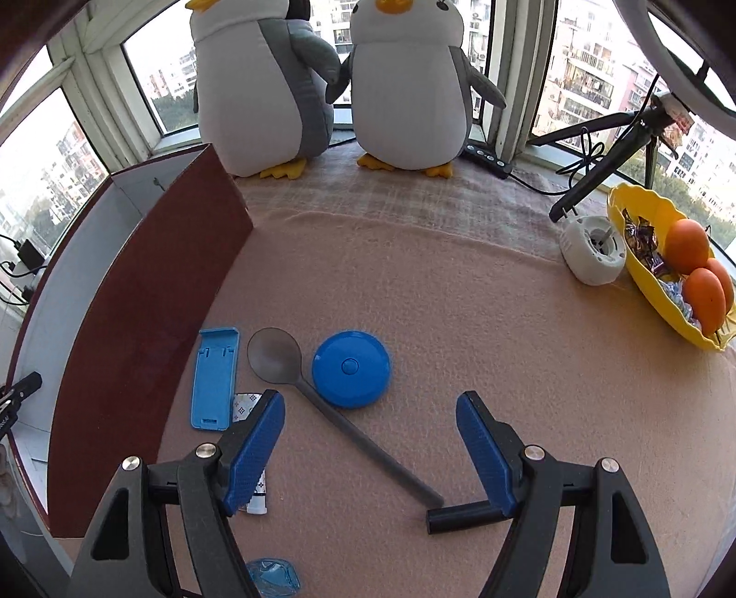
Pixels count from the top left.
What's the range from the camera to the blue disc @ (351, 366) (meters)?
0.175 m

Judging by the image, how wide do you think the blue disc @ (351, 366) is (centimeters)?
4.9 cm

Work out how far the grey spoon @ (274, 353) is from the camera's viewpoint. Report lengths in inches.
7.4 in

